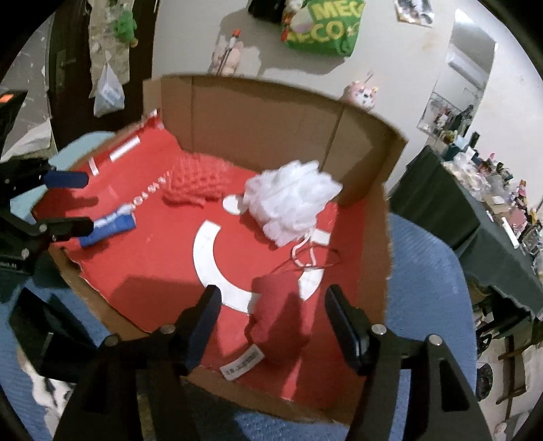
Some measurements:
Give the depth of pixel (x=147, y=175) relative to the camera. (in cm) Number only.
25.4

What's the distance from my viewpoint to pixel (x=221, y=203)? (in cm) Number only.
24.5

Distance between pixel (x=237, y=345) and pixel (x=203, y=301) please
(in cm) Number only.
7.6

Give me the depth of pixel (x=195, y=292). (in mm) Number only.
169

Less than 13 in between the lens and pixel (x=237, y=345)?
Yes.

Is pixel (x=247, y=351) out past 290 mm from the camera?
No.

